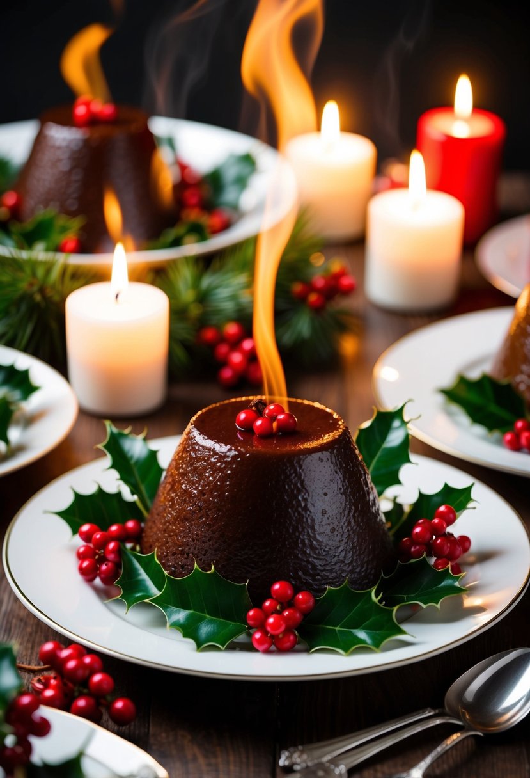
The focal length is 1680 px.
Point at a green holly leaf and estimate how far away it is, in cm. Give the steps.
Location: (348, 622)
Edge pixels: (300, 625), (395, 619)
Size in the image = √((395 - 300)² + (625 - 619)²) = 95 px
True size ≈ 3.9 cm
Distance = focal length · true size / size in the image = 1680 · 3.9 / 95 = 69.0 cm
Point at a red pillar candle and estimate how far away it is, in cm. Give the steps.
Location: (465, 157)
Edge pixels: (458, 79), (480, 236)
Size in the image = √((480 - 458)² + (236 - 79)²) = 159 px
True size ≈ 11.2 cm
Distance = focal length · true size / size in the image = 1680 · 11.2 / 159 = 118.3 cm
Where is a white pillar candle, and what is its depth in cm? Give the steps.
Location: (117, 345)
Edge pixels: (117, 245), (121, 414)
Size in the image = √((121 - 117)² + (414 - 245)²) = 169 px
True size ≈ 9.5 cm
Distance = focal length · true size / size in the image = 1680 · 9.5 / 169 = 94.4 cm
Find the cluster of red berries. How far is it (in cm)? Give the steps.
Location: (79, 684)
Edge pixels: (39, 656), (133, 720)
Size in the image = √((133 - 39)² + (720 - 656)²) = 114 px
True size ≈ 4.6 cm
Distance = focal length · true size / size in the image = 1680 · 4.6 / 114 = 67.8 cm
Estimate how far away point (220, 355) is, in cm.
99.6
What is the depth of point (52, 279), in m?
0.98
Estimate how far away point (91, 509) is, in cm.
77.4
